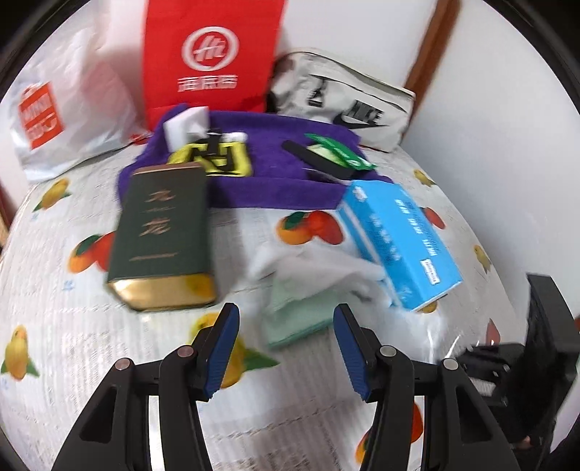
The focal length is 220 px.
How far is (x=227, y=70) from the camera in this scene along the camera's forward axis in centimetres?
27.2

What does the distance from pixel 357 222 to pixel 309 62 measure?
329mm

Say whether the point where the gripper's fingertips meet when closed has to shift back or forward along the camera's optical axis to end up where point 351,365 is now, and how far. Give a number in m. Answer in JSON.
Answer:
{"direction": "back", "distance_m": 0.048}

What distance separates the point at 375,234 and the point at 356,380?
6.94 inches

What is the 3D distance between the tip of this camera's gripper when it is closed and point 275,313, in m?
0.051

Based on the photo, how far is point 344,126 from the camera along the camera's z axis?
389 millimetres

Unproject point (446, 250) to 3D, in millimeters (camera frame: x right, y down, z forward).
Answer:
(185, -2, 209)

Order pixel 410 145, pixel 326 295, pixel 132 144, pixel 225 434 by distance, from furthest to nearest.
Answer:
pixel 410 145, pixel 132 144, pixel 326 295, pixel 225 434

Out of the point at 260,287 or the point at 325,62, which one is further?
the point at 325,62

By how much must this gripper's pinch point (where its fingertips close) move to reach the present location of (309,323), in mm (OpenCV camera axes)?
(19, 24, 45)

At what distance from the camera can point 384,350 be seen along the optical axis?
0.242 ft

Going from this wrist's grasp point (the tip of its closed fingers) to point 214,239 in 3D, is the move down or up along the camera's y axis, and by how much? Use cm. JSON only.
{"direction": "up", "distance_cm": 4.7}

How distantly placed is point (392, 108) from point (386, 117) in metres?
0.035

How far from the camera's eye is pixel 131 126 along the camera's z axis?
272 mm

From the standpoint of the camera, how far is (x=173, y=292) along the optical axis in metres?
0.143

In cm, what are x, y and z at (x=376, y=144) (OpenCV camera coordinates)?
(20.9, -24.7, 44.3)

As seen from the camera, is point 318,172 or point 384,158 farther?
point 384,158

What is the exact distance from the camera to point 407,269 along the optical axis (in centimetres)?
18.5

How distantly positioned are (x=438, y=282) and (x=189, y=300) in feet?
0.735

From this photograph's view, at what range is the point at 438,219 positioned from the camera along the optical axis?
35.2 cm

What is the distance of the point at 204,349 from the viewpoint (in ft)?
0.250

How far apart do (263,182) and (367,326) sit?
0.182 metres

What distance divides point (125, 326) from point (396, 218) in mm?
282

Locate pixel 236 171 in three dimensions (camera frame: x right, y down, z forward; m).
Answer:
(-0.059, -0.095, 0.250)

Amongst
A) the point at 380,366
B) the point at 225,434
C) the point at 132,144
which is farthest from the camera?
the point at 132,144

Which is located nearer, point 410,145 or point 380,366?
point 380,366

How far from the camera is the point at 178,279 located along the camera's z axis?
0.128 m
